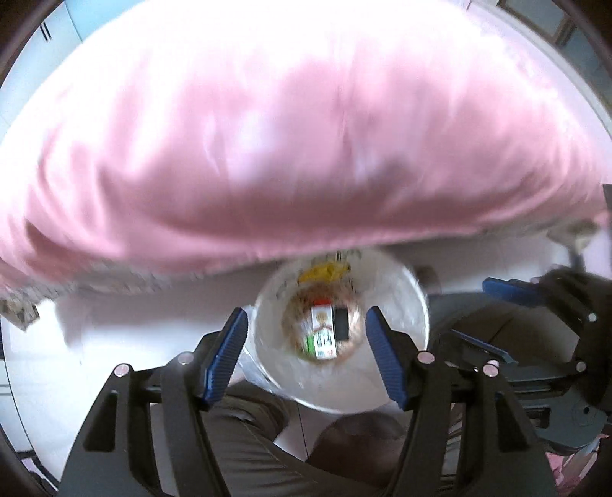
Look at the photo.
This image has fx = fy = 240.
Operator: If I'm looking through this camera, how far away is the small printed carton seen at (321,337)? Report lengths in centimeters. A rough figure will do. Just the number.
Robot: 52
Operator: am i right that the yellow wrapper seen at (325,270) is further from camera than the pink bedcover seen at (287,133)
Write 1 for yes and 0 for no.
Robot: 1
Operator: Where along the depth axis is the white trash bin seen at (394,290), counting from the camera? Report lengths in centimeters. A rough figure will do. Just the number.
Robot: 36
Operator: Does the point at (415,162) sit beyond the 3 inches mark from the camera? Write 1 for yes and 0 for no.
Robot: 1
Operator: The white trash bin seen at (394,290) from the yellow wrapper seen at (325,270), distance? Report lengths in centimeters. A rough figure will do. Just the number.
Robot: 14
